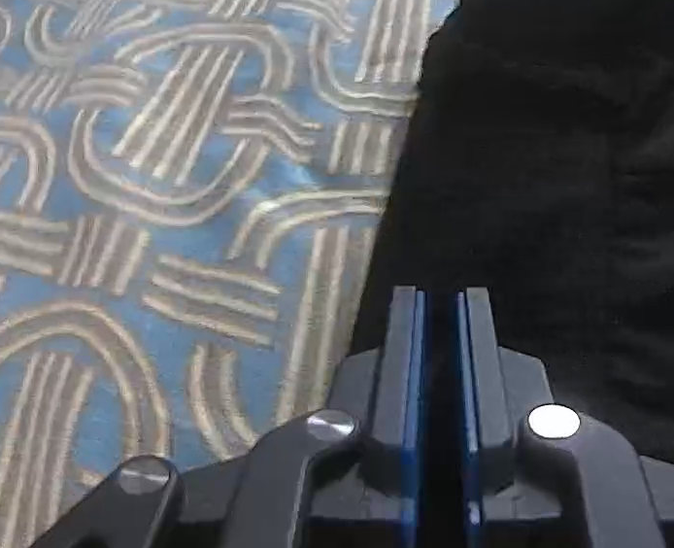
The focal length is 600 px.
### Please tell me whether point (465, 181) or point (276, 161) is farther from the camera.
Point (276, 161)

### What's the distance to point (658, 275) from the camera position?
Approx. 11.4 centimetres

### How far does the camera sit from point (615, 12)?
Approx. 14.4 centimetres

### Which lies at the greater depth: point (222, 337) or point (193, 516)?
Point (222, 337)

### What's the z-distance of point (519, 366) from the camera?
Approx. 9.2 centimetres

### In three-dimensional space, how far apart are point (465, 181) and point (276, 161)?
Approx. 5.4 centimetres

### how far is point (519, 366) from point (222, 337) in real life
Approx. 6.9 centimetres

